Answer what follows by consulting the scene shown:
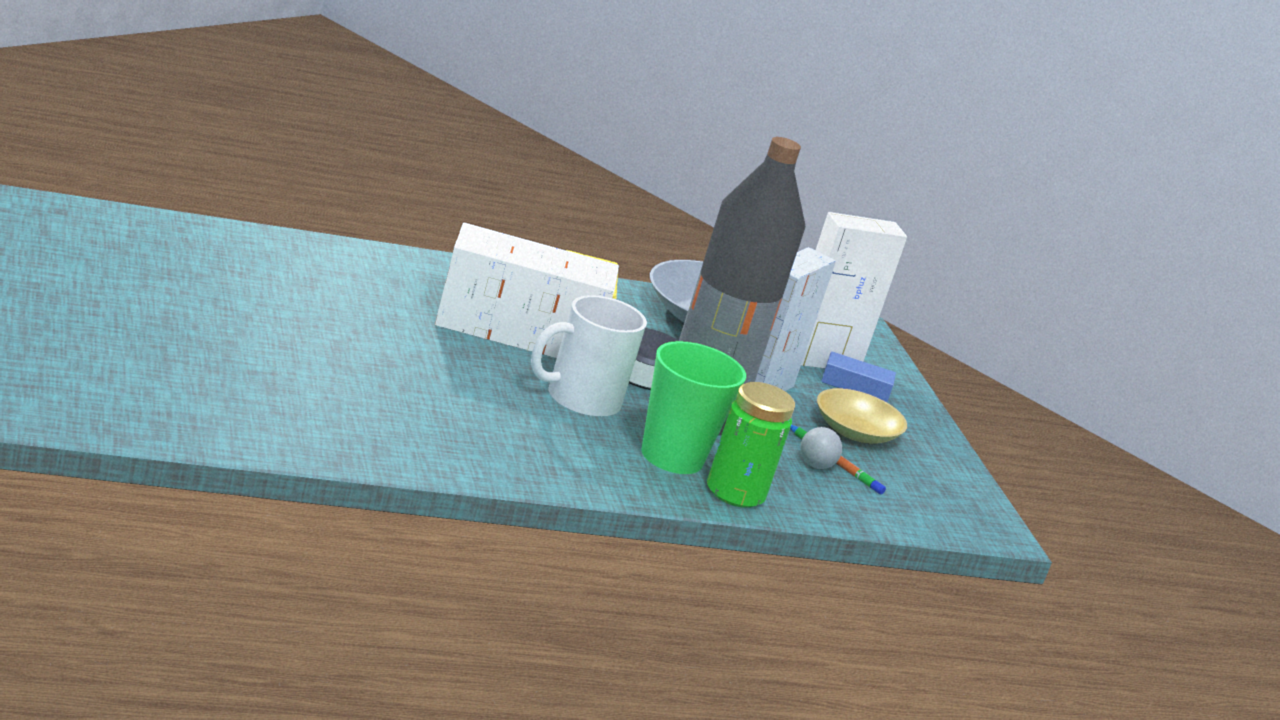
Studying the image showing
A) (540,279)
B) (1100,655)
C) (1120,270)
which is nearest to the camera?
(540,279)

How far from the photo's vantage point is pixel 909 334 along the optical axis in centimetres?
479.2

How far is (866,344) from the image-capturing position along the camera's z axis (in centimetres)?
244.7

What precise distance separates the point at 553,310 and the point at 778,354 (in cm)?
24.5

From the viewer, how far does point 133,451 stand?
1892mm

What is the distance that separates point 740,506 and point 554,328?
0.259 meters

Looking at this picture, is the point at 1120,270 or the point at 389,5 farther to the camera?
the point at 389,5

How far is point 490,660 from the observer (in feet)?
10.574

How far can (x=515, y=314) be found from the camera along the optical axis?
7.436ft

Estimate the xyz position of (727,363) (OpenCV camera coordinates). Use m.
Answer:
(0.087, 0.003, 2.143)

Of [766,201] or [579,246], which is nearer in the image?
[766,201]

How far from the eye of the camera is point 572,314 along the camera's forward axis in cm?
216.9

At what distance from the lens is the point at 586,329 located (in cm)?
215.4

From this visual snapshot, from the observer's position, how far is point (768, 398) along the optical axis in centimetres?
206.9

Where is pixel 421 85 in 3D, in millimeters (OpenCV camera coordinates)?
(-545, -685, 5381)

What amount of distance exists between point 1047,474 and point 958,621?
71.8 centimetres

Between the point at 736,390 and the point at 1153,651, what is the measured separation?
1.947m
